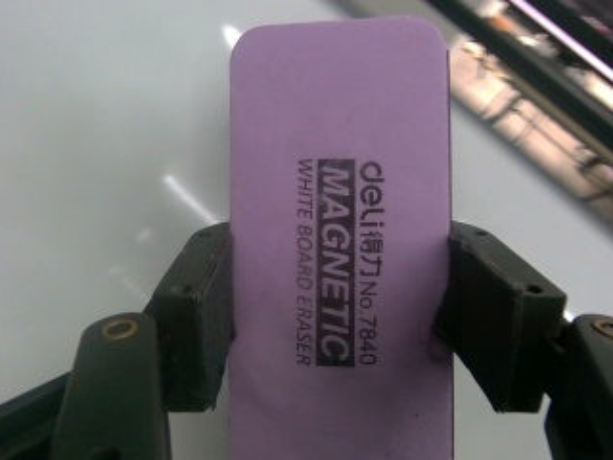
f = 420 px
Between the surface at column 433, row 248 and the surface at column 441, row 183, the distance is 1.4 centimeters.
The surface at column 309, row 66 has a depth from the camera of 9.3 centimeters.
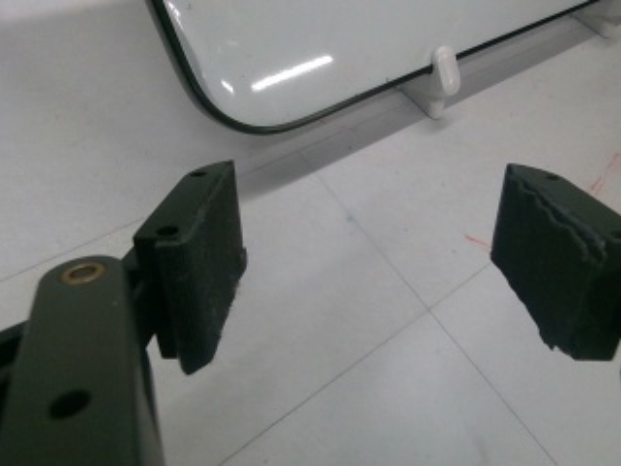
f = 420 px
Between the surface at column 280, row 358 and the surface at column 185, row 171, the distance is 8.9 centimeters.
The surface at column 538, row 129 has a depth from the camera of 21.9 centimeters.
